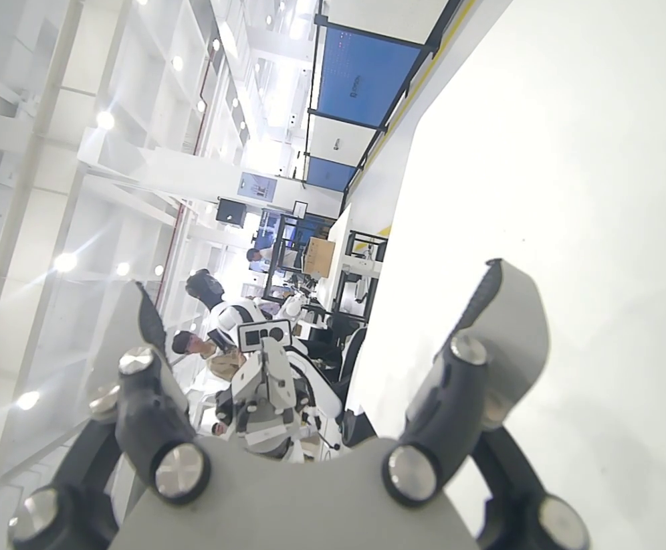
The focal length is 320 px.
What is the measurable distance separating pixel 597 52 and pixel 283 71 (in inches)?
223.03

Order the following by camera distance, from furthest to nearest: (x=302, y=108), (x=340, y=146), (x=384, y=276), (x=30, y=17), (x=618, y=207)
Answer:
(x=302, y=108) > (x=340, y=146) > (x=30, y=17) > (x=384, y=276) > (x=618, y=207)

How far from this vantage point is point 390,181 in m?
3.220

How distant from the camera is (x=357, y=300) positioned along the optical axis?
2795 mm

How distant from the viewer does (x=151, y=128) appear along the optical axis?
380.2cm

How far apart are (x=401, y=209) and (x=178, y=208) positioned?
5.082 meters

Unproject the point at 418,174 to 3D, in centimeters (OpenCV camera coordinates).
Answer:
(15.4, -18.1, 55.2)

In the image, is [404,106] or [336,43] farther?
[404,106]

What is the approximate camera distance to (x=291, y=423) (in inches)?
11.60

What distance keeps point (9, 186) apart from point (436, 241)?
3651 mm

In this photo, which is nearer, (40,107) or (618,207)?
(618,207)

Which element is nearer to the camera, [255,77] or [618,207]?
[618,207]

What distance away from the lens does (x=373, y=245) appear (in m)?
2.849

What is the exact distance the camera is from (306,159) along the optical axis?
497.6 centimetres

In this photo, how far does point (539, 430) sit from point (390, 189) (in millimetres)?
3160

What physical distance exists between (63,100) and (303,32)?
3.707 metres

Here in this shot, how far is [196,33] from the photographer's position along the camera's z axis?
13.194 feet

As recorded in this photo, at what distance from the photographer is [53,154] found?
2502 millimetres

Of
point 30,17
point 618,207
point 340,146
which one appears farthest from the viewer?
point 340,146

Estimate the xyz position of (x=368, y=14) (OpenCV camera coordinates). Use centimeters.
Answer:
(29.3, -216.7, 246.7)

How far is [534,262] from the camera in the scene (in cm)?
24.5

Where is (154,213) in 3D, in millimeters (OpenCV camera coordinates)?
(-2589, -915, 4161)

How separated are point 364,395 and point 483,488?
1.079 ft
